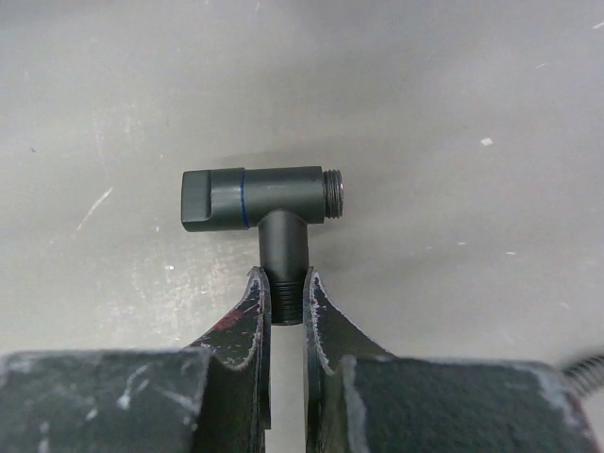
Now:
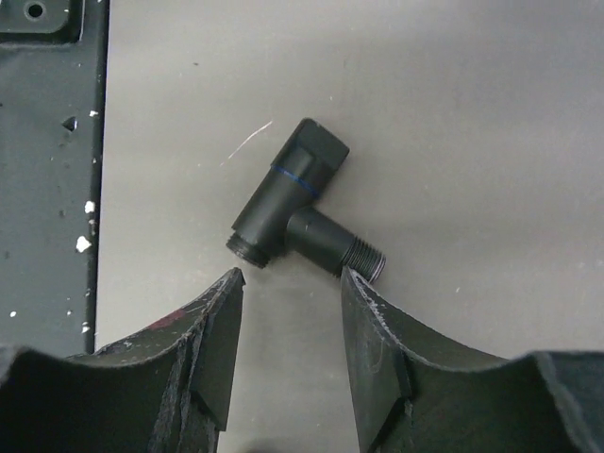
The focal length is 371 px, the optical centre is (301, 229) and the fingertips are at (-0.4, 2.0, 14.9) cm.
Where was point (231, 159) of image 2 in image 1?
[82, 230]
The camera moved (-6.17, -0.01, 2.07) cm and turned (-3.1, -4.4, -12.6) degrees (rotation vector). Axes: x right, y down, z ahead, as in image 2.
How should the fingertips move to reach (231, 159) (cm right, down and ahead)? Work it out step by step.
In image 1: (82, 230)
Lens distortion: small
With the camera's turn undone = (82, 230) rotated by (3.1, 4.4, 12.6) degrees = (125, 167)
Shift in x = 125 - 231 = -106 px
Pixels from centre = 125 - 301 = -176 px
Depth = (focal length × move right - pixels from centre × move ahead) / shift = (371 × (-6.17) - (-176) × 2.07) / (-106) = (-2289.07 - (-364.32)) / (-106) = -1924.75 / (-106) = 18.2 cm
Right of the camera = (x - centre x) × depth / focal length = (231 - 301) × 18.2 / 371 = -3.4 cm
Down from the camera = (y - centre y) × depth / focal length = (159 - 229) × 18.2 / 371 = -3.4 cm
Offset = (right, down, depth) - fingertips = (-3.4, -3.4, 18.2) - (-0.4, 2.0, 14.9) = (-3.0, -5.4, 3.3) cm
Would closing now pinch that exact spot? no
